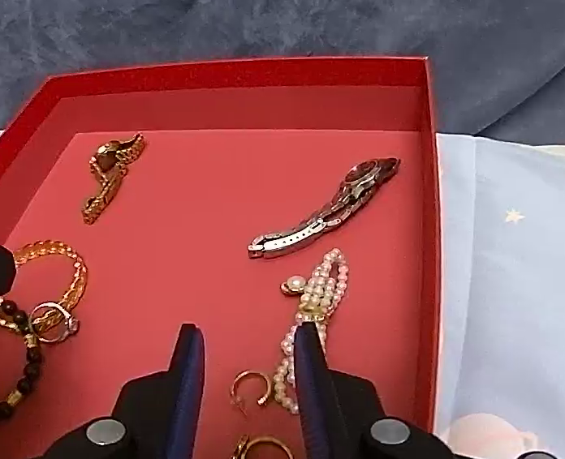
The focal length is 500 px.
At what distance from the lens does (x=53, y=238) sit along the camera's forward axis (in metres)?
0.264

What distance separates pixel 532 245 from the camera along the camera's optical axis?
212mm

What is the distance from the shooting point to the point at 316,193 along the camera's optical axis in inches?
10.13

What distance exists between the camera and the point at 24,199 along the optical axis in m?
0.282

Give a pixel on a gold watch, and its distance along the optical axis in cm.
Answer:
(111,173), 28.2 cm

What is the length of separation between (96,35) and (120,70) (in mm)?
587

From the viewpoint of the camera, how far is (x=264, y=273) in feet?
0.757

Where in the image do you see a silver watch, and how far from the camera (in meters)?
(329, 216), 0.239 meters

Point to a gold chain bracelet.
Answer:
[75,289]

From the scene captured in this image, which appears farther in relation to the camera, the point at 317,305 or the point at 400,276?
the point at 400,276

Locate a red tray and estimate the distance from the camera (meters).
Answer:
[434, 249], 0.169 meters

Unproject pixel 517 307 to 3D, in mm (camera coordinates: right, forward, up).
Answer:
(100, 194, -34)

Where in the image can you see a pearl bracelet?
(317, 306)

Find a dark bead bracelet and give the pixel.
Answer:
(4, 371)

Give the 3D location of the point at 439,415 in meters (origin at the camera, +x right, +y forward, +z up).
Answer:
(0.060, 0.175, -0.071)

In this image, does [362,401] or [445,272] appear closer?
[362,401]

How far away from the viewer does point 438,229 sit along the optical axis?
17.1 centimetres

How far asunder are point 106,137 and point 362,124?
168 mm

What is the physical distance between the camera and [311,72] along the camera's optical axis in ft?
0.855

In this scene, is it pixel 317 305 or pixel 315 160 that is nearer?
pixel 317 305

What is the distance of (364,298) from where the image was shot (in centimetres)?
21.3

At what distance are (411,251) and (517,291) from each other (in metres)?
0.053

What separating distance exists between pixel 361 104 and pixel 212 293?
0.132 m
